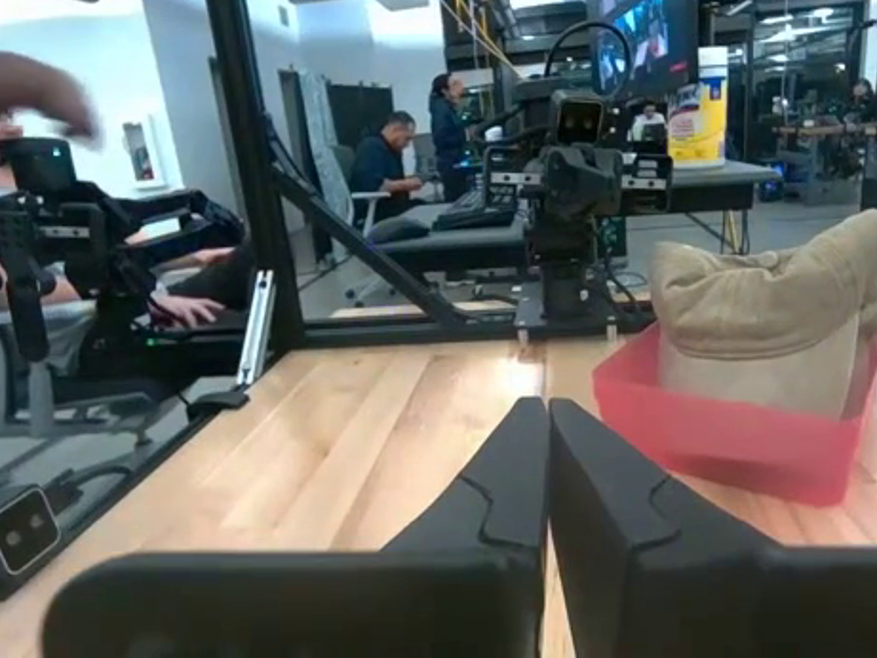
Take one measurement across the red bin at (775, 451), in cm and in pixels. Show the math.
Real size ≈ 17.5 cm
Edges: (602, 411), (867, 419)
Size in the image = √((867 - 602)² + (419 - 411)²) = 265 px
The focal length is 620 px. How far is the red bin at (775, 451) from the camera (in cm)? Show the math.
Distance from the camera = focal length · real size / size in the image = 620 · 17.5 / 265 = 40.9 cm
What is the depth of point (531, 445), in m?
0.083
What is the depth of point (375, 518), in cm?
43.8
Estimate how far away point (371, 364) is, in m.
0.740
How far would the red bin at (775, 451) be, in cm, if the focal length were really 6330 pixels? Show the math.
Distance from the camera = focal length · real size / size in the image = 6330 · 17.5 / 265 = 418.0 cm
